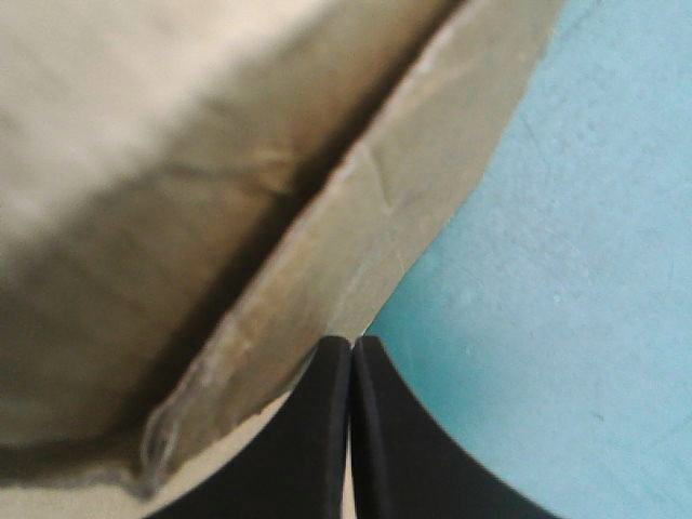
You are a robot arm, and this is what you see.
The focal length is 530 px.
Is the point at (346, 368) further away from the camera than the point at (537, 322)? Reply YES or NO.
NO

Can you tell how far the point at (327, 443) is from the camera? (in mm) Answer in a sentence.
The depth of the point at (327, 443) is 77 millimetres.

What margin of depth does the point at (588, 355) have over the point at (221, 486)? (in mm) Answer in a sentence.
Measured from the camera, the point at (588, 355) sits behind the point at (221, 486) by 157 millimetres.

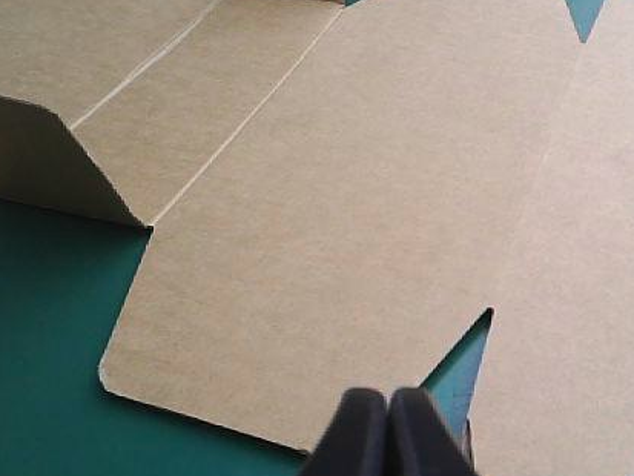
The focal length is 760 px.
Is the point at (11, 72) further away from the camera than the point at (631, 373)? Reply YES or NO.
YES

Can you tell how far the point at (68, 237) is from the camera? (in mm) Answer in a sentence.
The depth of the point at (68, 237) is 405 millimetres.

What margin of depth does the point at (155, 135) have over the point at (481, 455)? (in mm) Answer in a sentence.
Measured from the camera, the point at (155, 135) sits behind the point at (481, 455) by 175 millimetres.

